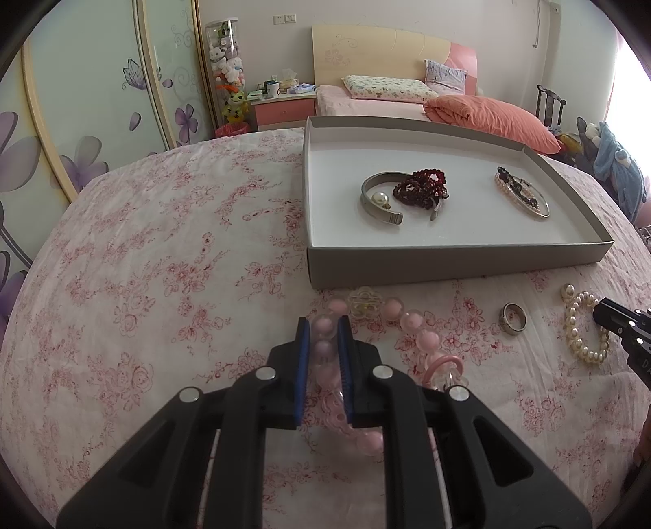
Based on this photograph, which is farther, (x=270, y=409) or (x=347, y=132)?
(x=347, y=132)

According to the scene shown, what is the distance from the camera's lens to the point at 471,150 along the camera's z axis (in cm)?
26.8

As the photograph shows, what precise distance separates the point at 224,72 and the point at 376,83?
3.671 ft

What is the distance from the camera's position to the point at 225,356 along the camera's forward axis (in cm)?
12.0

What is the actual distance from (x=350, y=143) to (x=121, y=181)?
0.329 metres

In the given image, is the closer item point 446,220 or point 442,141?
point 446,220

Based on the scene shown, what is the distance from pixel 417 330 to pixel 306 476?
9.4 centimetres

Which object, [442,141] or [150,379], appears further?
[442,141]

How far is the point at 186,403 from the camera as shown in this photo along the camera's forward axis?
0.057 meters

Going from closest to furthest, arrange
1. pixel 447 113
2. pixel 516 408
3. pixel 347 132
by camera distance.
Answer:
pixel 516 408 < pixel 347 132 < pixel 447 113

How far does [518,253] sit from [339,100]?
1.613 meters

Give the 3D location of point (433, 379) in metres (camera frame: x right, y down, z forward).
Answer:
(0.054, 0.056, 0.107)

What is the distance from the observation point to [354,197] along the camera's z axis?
198 millimetres

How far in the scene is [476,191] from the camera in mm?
211

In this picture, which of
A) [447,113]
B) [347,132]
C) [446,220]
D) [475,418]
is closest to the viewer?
[475,418]

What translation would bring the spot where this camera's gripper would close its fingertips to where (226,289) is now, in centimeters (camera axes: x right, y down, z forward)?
(-6.0, -2.0, 1.6)

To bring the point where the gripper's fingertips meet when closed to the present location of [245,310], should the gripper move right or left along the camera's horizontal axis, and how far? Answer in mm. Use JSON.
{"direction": "left", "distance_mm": 45}

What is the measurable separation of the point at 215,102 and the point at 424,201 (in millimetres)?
2242

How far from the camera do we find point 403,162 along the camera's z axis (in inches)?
9.36

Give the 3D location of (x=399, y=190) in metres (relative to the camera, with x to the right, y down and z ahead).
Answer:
(0.062, -0.062, 0.195)

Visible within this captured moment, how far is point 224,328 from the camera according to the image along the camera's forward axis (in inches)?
5.11

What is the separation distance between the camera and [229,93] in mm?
1487

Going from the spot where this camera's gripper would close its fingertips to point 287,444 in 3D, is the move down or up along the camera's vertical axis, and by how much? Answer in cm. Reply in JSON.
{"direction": "down", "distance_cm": 4.7}

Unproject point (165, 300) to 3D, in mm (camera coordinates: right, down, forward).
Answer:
(-105, 23, 140)

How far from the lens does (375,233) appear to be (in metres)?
0.172

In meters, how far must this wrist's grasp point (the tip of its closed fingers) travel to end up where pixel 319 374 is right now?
0.025

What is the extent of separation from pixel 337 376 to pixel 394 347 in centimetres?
3.3
